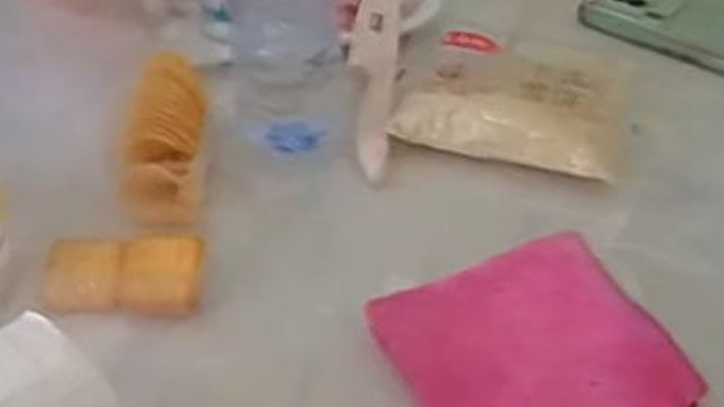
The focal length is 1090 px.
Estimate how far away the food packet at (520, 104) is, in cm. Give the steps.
Edges: (401, 83), (623, 124)
True span ≈ 12.8 cm
Span in the image = √((623 - 401)² + (124 - 83)²) = 226 px
Distance = focal length · true span / span in the image = 1090 · 12.8 / 226 = 61.7 cm
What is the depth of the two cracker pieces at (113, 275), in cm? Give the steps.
Edges: (43, 270), (202, 276)
True span ≈ 7.9 cm
Span in the image = √((202 - 43)² + (276 - 270)²) = 159 px
Distance = focal length · true span / span in the image = 1090 · 7.9 / 159 = 54.2 cm
